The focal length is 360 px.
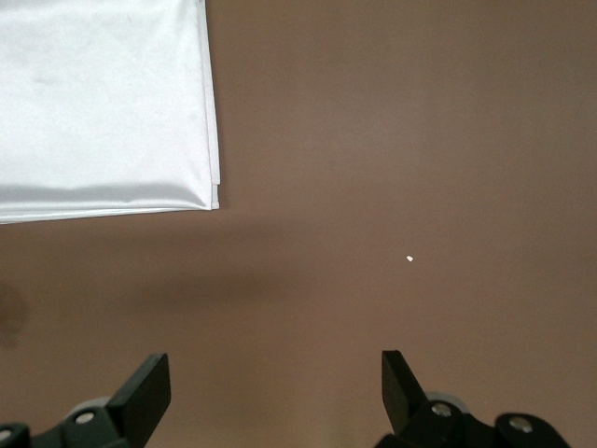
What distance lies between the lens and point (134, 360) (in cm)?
60.4

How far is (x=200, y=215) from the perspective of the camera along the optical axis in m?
0.573

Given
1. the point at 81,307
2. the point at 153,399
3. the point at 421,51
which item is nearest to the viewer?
the point at 153,399

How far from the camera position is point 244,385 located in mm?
610

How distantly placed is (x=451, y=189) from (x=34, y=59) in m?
0.672

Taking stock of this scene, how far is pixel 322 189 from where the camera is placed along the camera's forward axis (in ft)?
1.871

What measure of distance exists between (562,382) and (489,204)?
1.112 ft

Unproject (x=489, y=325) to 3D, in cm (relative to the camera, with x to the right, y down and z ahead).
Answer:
(31.5, 16.7, 59.9)

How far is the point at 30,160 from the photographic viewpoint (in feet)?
1.825

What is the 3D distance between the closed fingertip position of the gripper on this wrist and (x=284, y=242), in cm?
41.8

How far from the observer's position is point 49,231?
57.5cm

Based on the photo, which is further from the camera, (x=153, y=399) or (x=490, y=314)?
(x=490, y=314)

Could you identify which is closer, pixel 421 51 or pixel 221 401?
pixel 421 51

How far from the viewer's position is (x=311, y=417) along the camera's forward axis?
618 millimetres

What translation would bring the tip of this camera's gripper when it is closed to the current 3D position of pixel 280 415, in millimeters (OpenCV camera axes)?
(-24, 268, 454)

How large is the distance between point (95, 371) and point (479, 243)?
26.57 inches

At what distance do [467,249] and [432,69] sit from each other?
28.8 centimetres

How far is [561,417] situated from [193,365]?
0.640 m

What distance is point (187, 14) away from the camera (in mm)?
530

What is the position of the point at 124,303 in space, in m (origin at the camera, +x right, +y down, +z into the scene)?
(-0.290, 0.129, 0.591)

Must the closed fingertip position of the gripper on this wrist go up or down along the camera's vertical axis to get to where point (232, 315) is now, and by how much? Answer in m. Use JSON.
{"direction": "down", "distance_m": 0.088}

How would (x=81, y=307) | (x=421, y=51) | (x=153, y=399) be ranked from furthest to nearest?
(x=81, y=307), (x=421, y=51), (x=153, y=399)

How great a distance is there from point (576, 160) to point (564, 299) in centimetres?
22.8

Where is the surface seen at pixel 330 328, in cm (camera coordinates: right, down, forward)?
(5.0, 17.0, 59.8)

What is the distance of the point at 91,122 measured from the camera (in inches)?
21.71

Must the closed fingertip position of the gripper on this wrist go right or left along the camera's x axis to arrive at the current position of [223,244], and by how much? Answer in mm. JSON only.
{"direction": "left", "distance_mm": 113}
